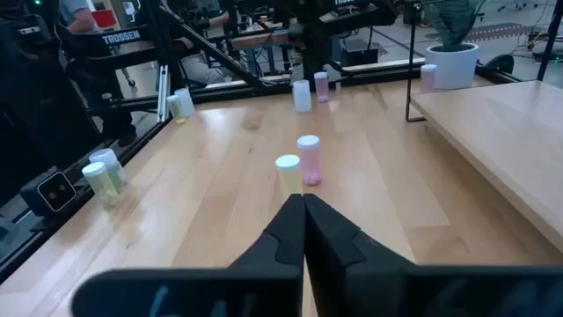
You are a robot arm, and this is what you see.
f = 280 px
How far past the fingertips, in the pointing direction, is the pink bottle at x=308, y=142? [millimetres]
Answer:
235
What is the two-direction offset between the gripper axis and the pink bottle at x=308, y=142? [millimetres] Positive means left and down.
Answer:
[-24, 52]
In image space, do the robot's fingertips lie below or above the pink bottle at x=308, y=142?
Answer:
below
